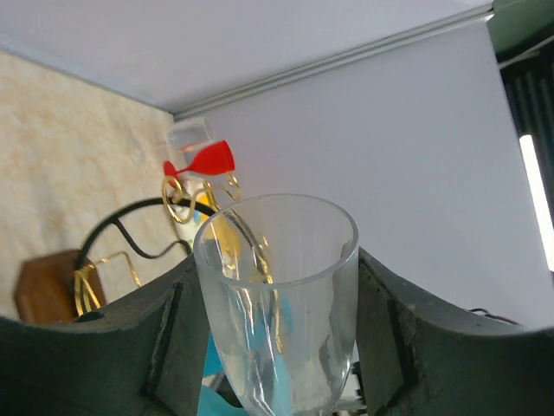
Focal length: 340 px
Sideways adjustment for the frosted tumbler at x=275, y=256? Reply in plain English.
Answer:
0.3 cm left, roughly.
